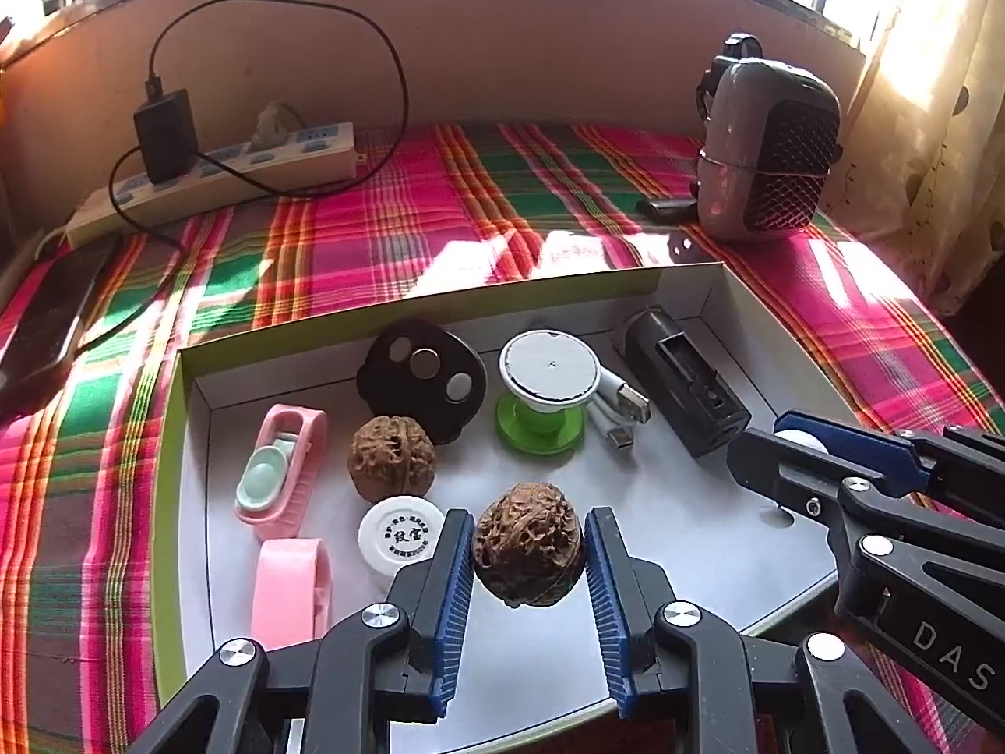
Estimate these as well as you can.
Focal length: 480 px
Pulled directly away from the camera, would the green-and-white spool lead the way ahead of the brown wrinkled walnut? Yes
Rebuilding this photo as paper cutout layers, should the brown wrinkled walnut be placed behind the green-and-white spool? No
Taking the top-left corner as the origin, which would have the minimum y pixel coordinate, the green-and-white spool or the brown wrinkled walnut? The green-and-white spool
